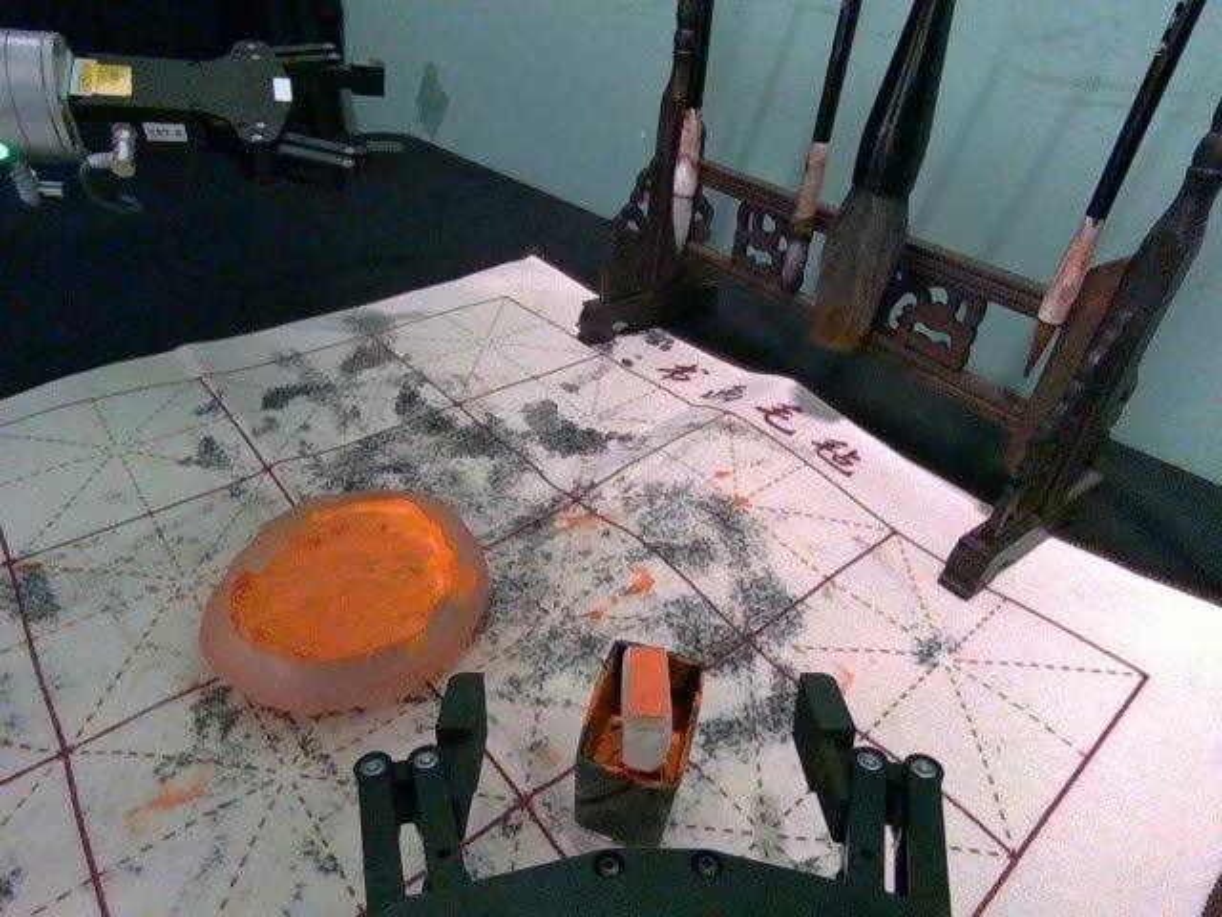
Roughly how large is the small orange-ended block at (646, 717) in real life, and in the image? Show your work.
True span ≈ 2.9 cm
Opposite edges: (646, 646), (646, 770)
Span in pixels = 770 - 646 = 124 px
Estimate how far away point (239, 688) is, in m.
0.232
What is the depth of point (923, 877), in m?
0.116
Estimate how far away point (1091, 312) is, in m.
0.266
